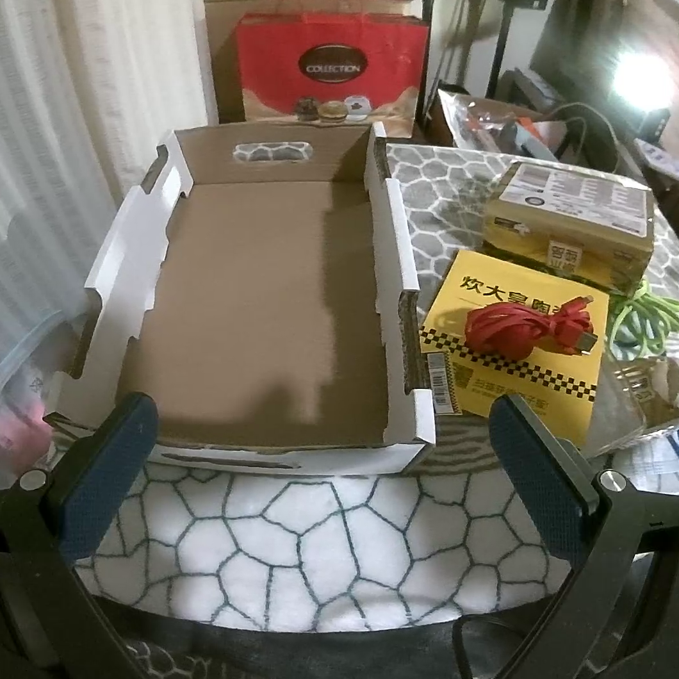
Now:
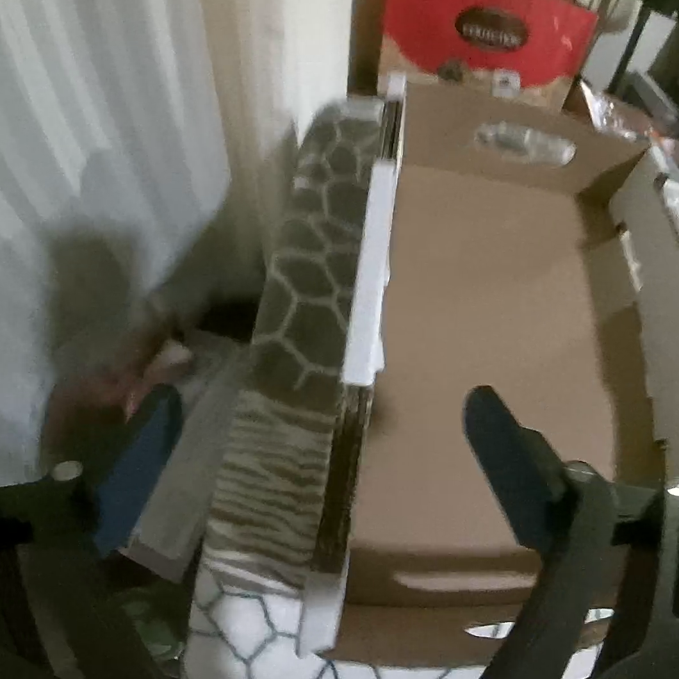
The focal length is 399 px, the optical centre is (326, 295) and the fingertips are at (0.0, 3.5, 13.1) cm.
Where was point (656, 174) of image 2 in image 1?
[369, 143]
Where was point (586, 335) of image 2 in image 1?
[313, 274]
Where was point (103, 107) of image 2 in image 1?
[18, 177]
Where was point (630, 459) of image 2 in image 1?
[354, 362]
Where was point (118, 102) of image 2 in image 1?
[26, 173]
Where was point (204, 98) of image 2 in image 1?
[85, 166]
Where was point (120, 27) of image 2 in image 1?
[20, 124]
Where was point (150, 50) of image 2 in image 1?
[41, 138]
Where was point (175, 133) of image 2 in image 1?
[67, 193]
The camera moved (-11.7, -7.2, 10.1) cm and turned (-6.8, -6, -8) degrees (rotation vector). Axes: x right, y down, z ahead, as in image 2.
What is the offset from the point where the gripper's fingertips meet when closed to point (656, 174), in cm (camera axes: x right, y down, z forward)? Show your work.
In image 1: (369, 143)
Lens distortion: too large to triangulate
Depth by eye ≈ 16.0 cm
Right of the camera ≈ 18.8 cm
Down from the camera ≈ -6.9 cm
From the fingertips = (right, down, depth) - fingertips = (18.8, -6.9, 16.0) - (0.0, 3.5, 13.1) = (18.8, -10.4, 2.9) cm
Would closing now pinch that exact spot? no
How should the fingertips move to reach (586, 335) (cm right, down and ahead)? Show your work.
In image 1: (313, 274)
Lens distortion: too large to triangulate
Depth by eye ≈ 17.6 cm
Right of the camera ≈ 13.6 cm
Down from the camera ≈ 2.1 cm
From the fingertips = (right, down, depth) - fingertips = (13.6, 2.1, 17.6) - (0.0, 3.5, 13.1) = (13.6, -1.4, 4.5) cm
Would closing now pinch that exact spot? no
